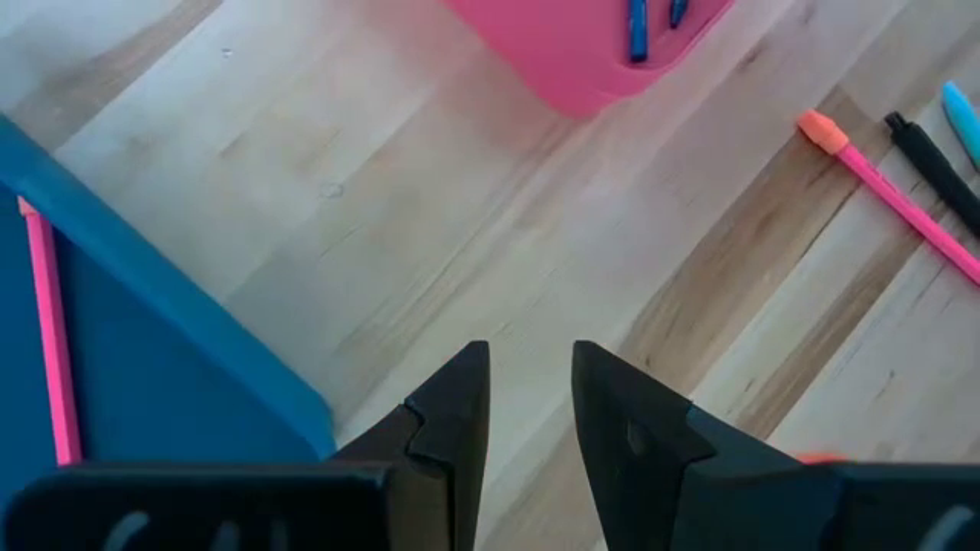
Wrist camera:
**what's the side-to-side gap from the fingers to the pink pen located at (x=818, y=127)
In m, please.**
Best guess: 0.147 meters right.

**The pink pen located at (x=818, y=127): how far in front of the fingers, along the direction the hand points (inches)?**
That'd be 6.0 inches.

